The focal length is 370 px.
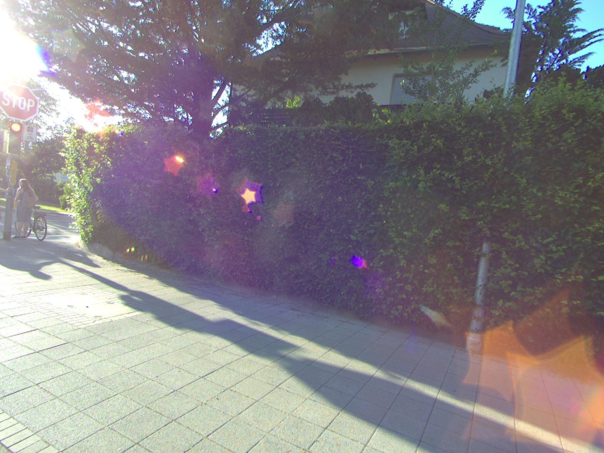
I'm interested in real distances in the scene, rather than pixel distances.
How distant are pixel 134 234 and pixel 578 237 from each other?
7.71 meters

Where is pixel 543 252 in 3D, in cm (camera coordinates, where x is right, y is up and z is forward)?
(286, -30, 454)

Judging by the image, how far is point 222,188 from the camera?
6638mm

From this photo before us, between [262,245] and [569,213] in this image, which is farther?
[262,245]

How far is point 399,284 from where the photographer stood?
17.2ft

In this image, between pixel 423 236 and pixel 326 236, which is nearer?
pixel 423 236

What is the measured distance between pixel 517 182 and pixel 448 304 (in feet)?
5.55

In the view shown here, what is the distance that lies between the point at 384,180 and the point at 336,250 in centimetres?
121

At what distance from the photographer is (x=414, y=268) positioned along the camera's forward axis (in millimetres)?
5202

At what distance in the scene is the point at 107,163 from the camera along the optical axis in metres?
7.67

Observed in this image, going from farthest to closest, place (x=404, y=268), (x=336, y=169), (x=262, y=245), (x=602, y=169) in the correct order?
(x=262, y=245), (x=336, y=169), (x=404, y=268), (x=602, y=169)

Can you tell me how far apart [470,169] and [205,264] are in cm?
488

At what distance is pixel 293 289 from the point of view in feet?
20.6

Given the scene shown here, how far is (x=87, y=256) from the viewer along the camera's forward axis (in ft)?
28.5

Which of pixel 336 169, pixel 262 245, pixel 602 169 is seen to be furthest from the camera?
pixel 262 245

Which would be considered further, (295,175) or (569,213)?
(295,175)

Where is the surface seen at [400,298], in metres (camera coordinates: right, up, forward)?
(1.38, -0.97, 5.27)

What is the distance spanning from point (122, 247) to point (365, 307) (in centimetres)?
577

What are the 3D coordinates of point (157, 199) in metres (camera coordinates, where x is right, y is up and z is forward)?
(-2.91, 0.52, 7.39)

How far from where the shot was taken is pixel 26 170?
3191cm

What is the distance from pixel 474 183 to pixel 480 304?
149cm

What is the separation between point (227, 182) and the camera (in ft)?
21.7

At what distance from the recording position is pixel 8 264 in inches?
271
